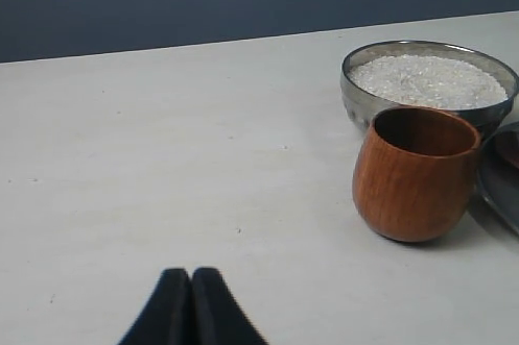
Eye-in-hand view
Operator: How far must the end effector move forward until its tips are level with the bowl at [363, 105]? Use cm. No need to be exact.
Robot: about 31 cm
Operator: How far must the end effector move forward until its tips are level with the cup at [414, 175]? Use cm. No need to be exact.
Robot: about 20 cm
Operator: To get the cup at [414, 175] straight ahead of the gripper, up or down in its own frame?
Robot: down
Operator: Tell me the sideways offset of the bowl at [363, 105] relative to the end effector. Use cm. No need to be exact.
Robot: 14 cm right
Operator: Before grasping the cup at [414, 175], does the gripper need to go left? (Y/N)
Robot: N
